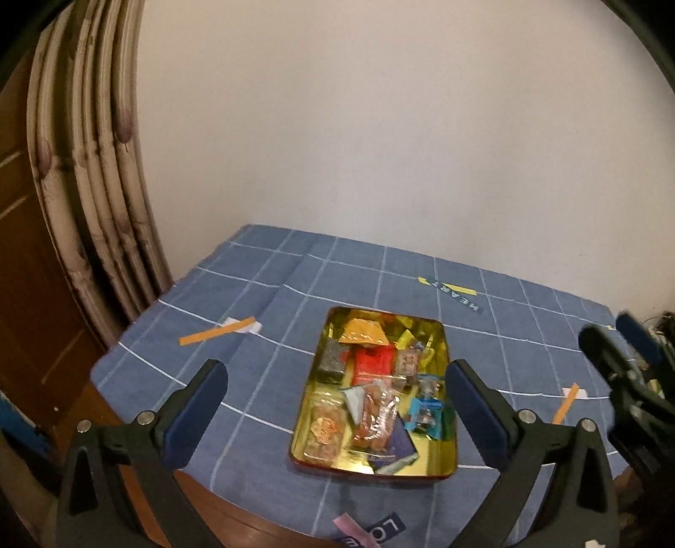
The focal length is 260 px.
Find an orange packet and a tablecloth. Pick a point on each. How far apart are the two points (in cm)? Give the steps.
Orange packet: pixel (363, 331), depth ≈ 36.4 cm
Tablecloth: pixel (506, 337), depth ≈ 40.9 cm
Gap across the image ≈ 28.7 cm
Depth gap = 40.9 - 36.4 = 4.5 cm
Total distance = √(gap across the image² + depth gap²) = √(28.7² + 4.5²) = 29.1 cm
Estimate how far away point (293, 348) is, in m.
0.381
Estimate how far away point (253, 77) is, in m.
0.461
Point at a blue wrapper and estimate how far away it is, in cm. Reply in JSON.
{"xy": [426, 415], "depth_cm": 27.1}
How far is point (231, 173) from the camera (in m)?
0.639
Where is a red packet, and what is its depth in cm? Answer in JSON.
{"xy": [373, 363], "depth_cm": 34.9}
